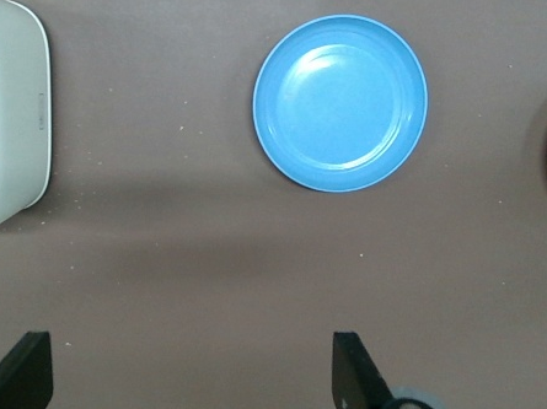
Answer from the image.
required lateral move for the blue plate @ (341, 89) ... Right.
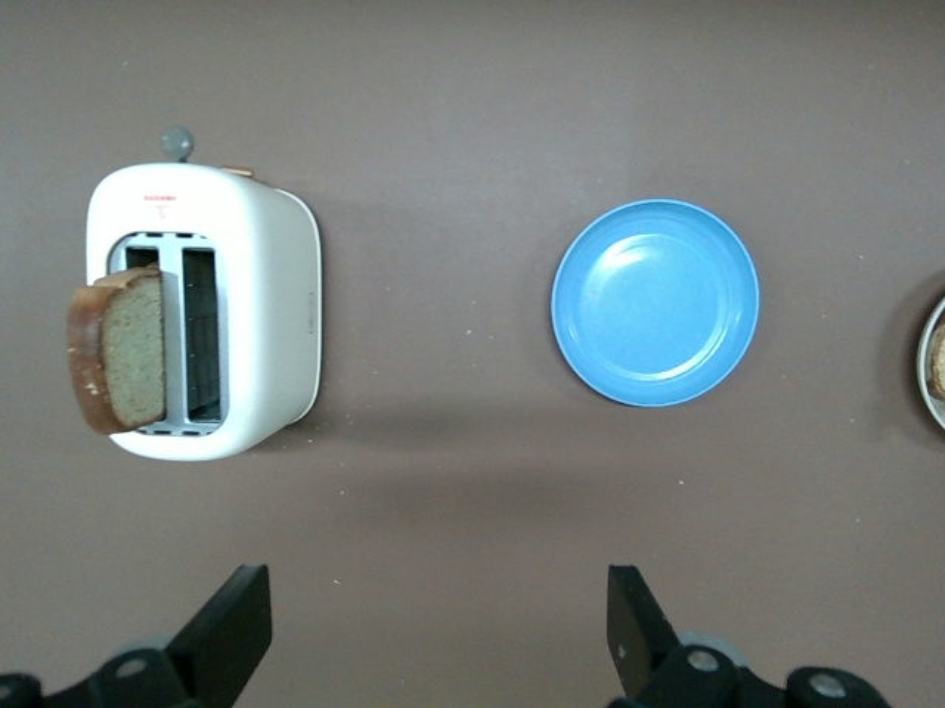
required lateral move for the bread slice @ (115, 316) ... Left.
